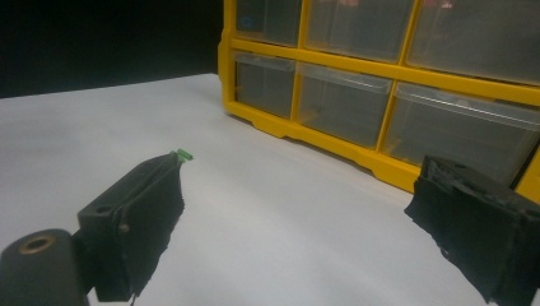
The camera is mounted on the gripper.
From the camera's point of view, is the point at (125,156) more than 50 centimetres away? Write 1 for yes and 0 for no. -> 0
Depth reading at the point at (94,218)? Round it. -> I'd say 6 centimetres.
How far is the point at (428,144) from me, looking through this camera? Round it. -> About 27 centimetres from the camera.
Check whether the distance from the camera to the point at (331,42) exceeds 15 centimetres. Write 1 for yes and 0 for no. -> 1
Which is closer: the point at (60,41), the point at (250,15)? -> It's the point at (250,15).
Give the depth of the point at (292,225) relative to the camera. Round it. -> Approximately 24 centimetres.
Checking: how far is the point at (94,218) from the point at (292,225)? Round it. -> Around 19 centimetres, point to point.
Measure the point at (125,156) to the point at (60,41), straight line. Round it. -> About 35 centimetres.
